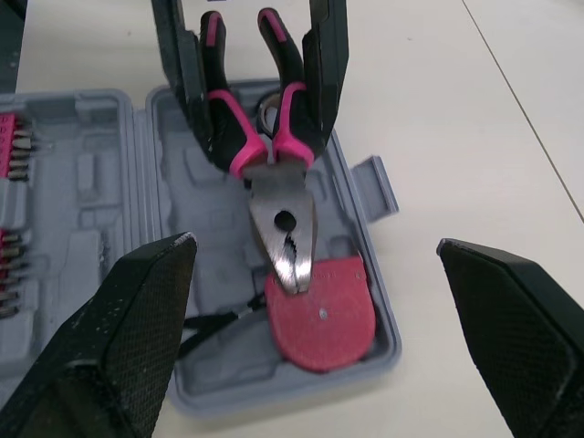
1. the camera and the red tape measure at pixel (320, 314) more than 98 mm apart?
Yes.
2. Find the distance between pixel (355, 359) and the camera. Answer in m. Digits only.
0.182
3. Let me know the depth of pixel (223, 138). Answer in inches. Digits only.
5.9
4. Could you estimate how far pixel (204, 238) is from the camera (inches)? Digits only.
8.1
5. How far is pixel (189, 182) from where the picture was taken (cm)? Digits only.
22.0
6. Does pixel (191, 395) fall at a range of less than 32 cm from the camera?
Yes.
